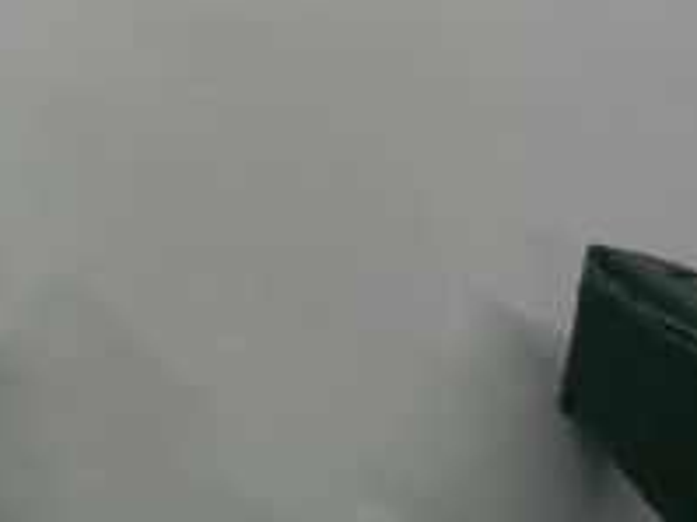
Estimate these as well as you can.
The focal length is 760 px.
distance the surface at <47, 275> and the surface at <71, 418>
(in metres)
0.023 m
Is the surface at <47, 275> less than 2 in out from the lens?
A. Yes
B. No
B
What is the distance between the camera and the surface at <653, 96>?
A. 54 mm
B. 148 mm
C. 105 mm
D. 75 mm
B
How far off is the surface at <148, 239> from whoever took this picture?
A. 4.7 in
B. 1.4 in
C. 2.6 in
A
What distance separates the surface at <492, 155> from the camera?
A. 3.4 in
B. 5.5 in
B
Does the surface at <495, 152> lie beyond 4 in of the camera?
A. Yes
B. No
A
